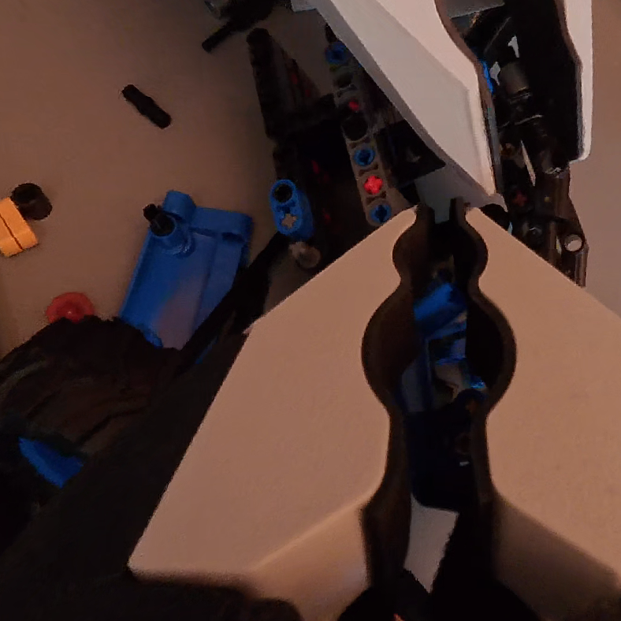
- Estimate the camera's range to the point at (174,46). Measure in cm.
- 22.0 cm
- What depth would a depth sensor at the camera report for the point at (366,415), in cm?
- 8.2 cm
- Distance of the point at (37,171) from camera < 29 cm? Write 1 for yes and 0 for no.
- 1
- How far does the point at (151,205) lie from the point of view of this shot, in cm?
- 18.8 cm
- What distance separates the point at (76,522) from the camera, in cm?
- 7.6 cm
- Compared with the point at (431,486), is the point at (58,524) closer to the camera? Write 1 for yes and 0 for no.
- 1
